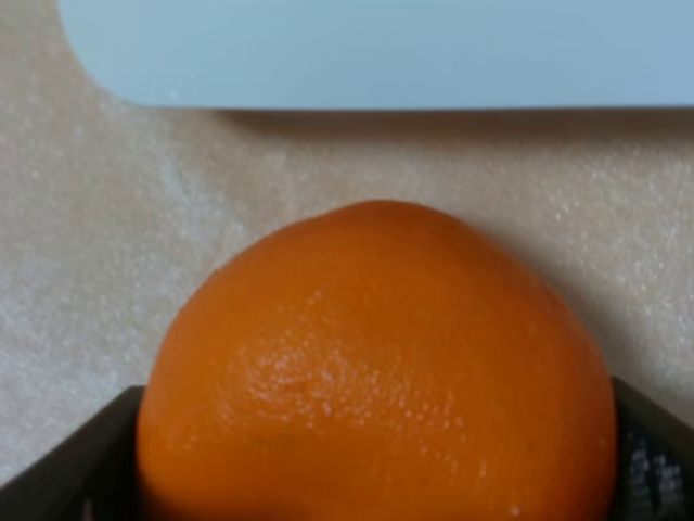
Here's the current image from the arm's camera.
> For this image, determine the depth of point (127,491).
9.2 cm, roughly.
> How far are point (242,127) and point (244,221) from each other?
1.9 cm or so.
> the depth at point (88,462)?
Around 8.3 cm.
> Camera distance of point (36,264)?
Depth: 14.6 cm.
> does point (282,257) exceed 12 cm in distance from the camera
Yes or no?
No.
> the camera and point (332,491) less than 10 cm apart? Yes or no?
Yes.
